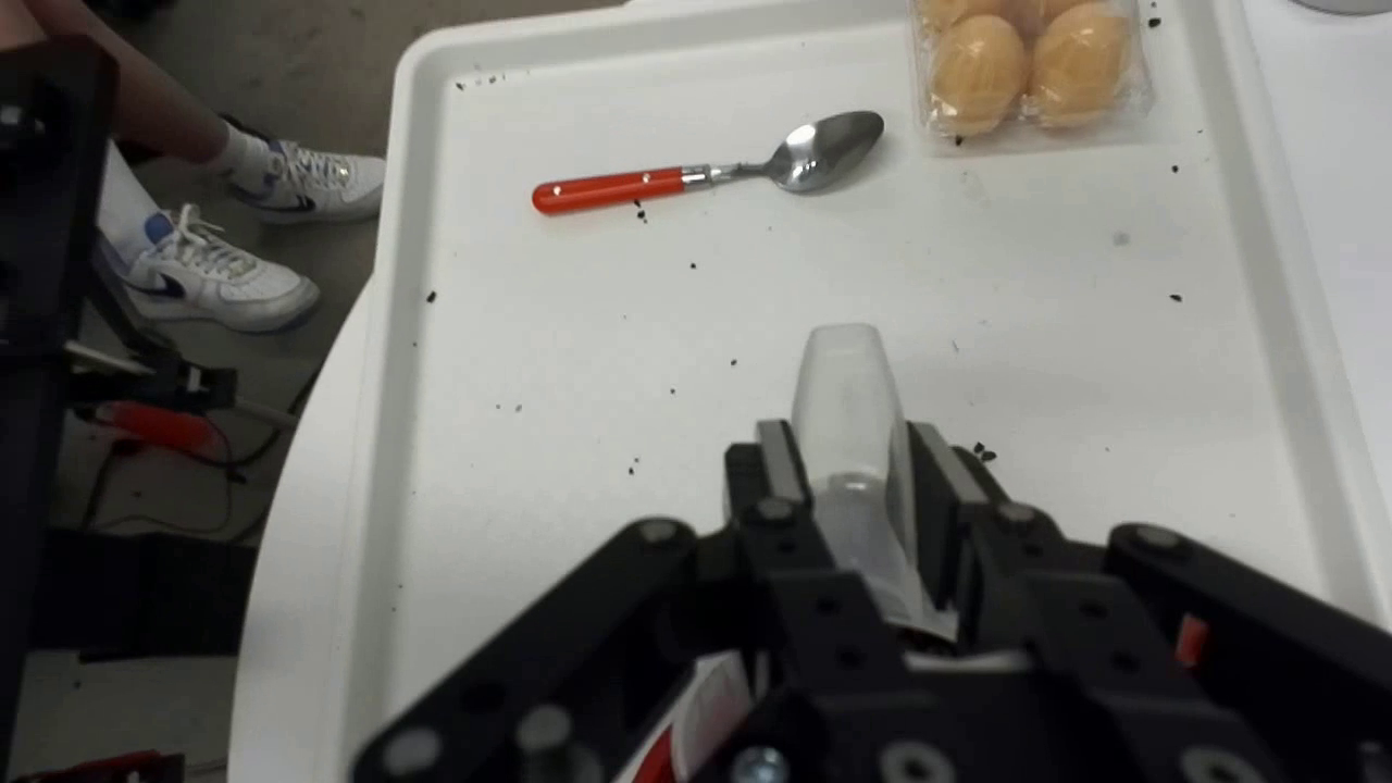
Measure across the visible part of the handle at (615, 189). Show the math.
True span ~ 8.4 cm
Edges: (533, 200), (683, 181)
Span in pixels = sqrt((683 - 533)**2 + (200 - 181)**2) = 151 px
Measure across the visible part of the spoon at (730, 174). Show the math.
True span ~ 16.1 cm
Edges: (583, 209), (877, 140)
Span in pixels = sqrt((877 - 583)**2 + (209 - 140)**2) = 302 px
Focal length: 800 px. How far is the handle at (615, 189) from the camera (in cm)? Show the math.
Distance = focal length * true span / span in pixels = 800 * 8.4 / 151 = 44.5 cm
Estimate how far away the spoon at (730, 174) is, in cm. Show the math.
Distance = focal length * true span / span in pixels = 800 * 16.1 / 302 = 42.6 cm
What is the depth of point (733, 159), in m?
0.440
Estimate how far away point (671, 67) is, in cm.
46.3
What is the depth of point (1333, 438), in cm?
33.7
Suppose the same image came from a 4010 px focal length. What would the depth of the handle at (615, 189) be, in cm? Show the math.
Distance = focal length * true span / span in pixels = 4010 * 8.4 / 151 = 223.1 cm
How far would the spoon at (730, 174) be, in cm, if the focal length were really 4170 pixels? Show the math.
Distance = focal length * true span / span in pixels = 4170 * 16.1 / 302 = 222.3 cm
